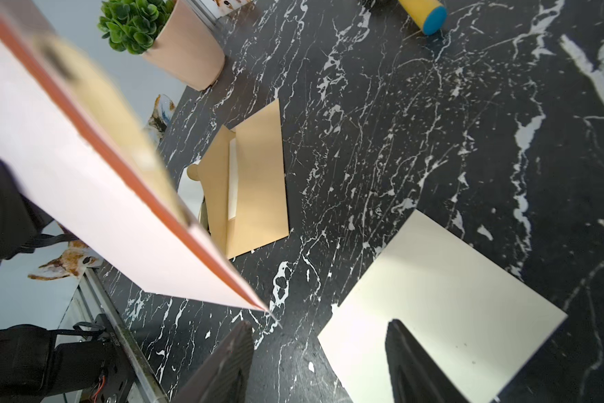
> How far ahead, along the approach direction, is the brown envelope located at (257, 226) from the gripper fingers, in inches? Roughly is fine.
Roughly 7 in.
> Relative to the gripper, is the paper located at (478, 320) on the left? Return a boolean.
False
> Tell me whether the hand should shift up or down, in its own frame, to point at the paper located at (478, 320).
In the end effector's frame, pointing straight at the paper located at (478, 320) requires the gripper to move down.
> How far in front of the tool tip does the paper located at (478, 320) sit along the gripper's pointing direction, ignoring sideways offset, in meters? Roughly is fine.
Approx. 0.04 m.
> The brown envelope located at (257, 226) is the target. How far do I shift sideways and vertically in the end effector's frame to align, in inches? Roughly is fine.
The gripper should go 3 in to the left and 3 in down.
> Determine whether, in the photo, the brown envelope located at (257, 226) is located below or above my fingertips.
The brown envelope located at (257, 226) appears above the fingertips in the photo.
